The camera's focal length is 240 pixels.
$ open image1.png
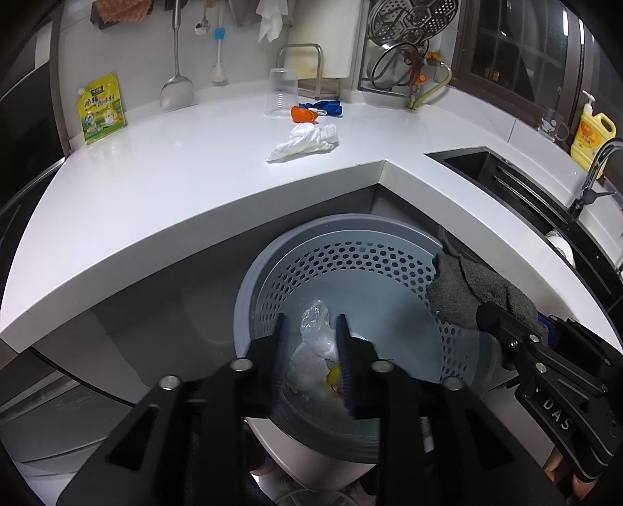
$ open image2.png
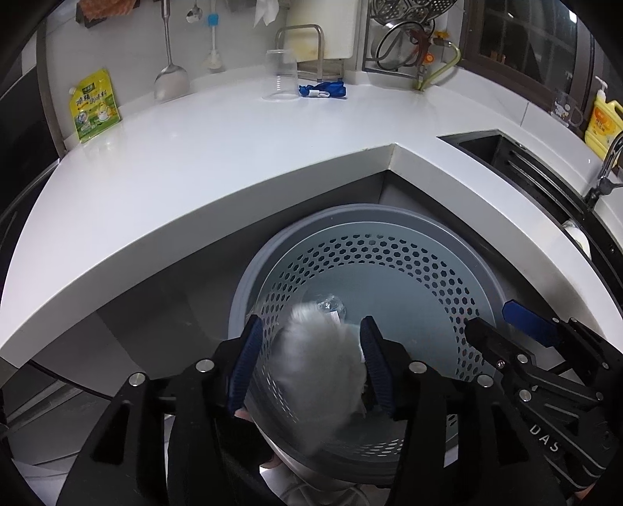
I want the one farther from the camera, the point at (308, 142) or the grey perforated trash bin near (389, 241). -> grey perforated trash bin near (389, 241)
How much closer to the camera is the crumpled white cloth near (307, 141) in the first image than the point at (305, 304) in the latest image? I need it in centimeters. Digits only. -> 7.6
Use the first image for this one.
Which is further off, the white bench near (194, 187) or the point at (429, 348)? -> point at (429, 348)
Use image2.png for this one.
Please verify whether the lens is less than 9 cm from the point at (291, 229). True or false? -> false
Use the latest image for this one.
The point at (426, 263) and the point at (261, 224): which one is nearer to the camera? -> point at (261, 224)
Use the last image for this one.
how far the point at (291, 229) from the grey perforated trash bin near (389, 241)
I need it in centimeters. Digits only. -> 12.7
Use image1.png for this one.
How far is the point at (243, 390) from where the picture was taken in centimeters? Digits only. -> 6.9
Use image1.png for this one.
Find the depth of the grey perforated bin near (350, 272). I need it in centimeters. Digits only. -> 34.4
